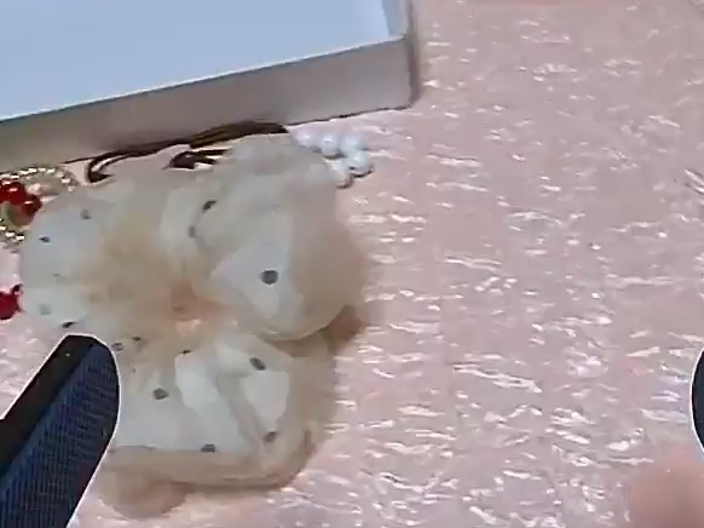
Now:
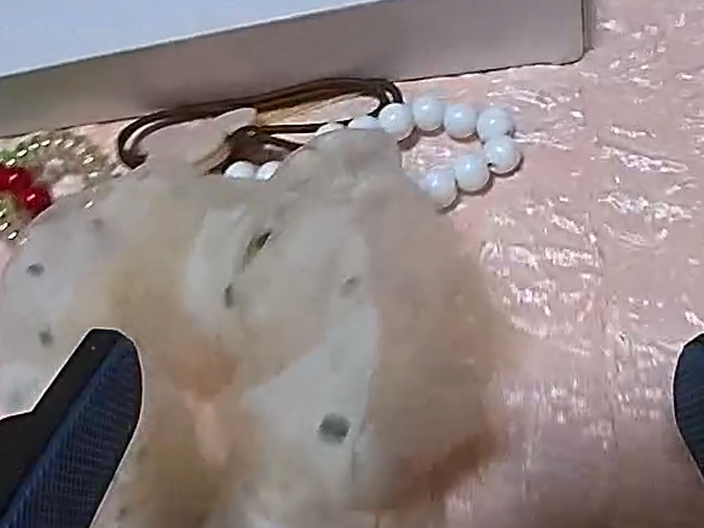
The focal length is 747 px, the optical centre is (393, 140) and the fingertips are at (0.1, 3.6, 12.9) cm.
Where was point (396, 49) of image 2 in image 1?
[281, 103]
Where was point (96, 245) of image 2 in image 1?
[88, 221]
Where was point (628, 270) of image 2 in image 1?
[445, 223]
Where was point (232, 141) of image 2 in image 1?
[174, 160]
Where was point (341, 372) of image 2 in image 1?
[272, 249]
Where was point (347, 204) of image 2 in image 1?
[267, 170]
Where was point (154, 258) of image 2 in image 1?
[135, 222]
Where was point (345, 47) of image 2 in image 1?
[246, 102]
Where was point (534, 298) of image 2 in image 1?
[384, 241]
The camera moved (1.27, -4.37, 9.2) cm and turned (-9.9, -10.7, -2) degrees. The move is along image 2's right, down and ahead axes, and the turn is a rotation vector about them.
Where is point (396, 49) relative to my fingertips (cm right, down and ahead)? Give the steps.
Match in image 1: (281, 103)
Lens distortion: small
With the camera's turn undone = (281, 103) rotated by (9.9, 10.7, 2) degrees = (424, -30)
Parallax in y = -30 − 49 = -79 px
Pixels from centre = -30 − 140 = -170 px
Depth = (focal length × move down − pixels from centre × move ahead) ÷ parallax = (747 × (-4.37) − (-170) × 9.2) ÷ (-79) = (-3264.39 − (-1564)) ÷ (-79) = -1700.39 ÷ (-79) = 21.5 cm
Right of the camera = (x − centre x) × depth ÷ focal length = (396 − 393) × 21.5 ÷ 747 = 0.1 cm
Down from the camera = (y − centre y) × depth ÷ focal length = (49 − 140) × 21.5 ÷ 747 = -2.6 cm
From the fingertips = (right, down, depth) − fingertips = (0.1, -2.6, 21.5) − (0.1, 3.6, 12.9) = (0.0, -6.2, 8.6) cm
If I closed now, would that point be between the fingertips? no
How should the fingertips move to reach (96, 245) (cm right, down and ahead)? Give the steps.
Match in image 1: (88, 221)
Lens distortion: noticeable, but triangulation still works here
With the camera's turn undone = (88, 221) rotated by (9.9, 10.7, 2) degrees = (241, 83)
Parallax in y = 83 − 245 = -162 px
Pixels from centre = 83 − 140 = -57 px
Depth = (focal length × move down − pixels from centre × move ahead) ÷ parallax = (747 × (-4.37) − (-57) × 9.2) ÷ (-162) = (-3264.39 − (-524.4)) ÷ (-162) = -2739.99 ÷ (-162) = 16.9 cm
Right of the camera ≈ -7.2 cm
Down from the camera ≈ 2.5 cm
From the fingertips = (right, down, depth) − fingertips = (-7.2, 2.5, 16.9) − (0.1, 3.6, 12.9) = (-7.3, -1.1, 4.0) cm
If I closed now, would that point be between the fingertips? no
